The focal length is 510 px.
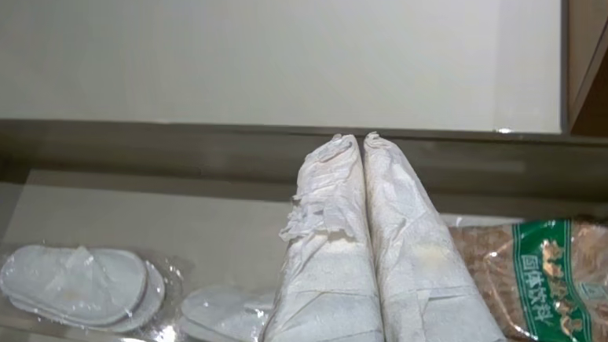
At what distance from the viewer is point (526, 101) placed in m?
0.512

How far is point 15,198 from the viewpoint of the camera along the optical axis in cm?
90.4

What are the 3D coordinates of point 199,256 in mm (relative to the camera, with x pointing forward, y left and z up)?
(755, 156, -129)

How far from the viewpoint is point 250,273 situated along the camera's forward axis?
28.44 inches

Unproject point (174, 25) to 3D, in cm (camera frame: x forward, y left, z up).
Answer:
(67.8, 17.1, 19.3)

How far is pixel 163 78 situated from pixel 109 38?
0.417 ft

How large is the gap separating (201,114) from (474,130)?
12.16 inches

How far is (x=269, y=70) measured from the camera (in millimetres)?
606

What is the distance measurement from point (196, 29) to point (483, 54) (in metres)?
0.360

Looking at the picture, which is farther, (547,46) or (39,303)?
(39,303)

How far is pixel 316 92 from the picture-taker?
22.68 inches

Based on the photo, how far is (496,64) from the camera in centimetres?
53.9

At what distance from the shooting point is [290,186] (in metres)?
0.762

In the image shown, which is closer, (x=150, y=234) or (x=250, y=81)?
(x=250, y=81)

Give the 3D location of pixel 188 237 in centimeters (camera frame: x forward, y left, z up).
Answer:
(77.4, 17.5, -10.2)

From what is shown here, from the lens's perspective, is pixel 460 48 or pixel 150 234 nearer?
pixel 460 48

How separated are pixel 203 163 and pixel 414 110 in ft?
1.137

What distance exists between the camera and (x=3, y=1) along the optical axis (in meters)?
0.809

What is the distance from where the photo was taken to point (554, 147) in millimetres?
520

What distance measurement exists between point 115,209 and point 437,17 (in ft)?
1.901

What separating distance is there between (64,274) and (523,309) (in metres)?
0.637
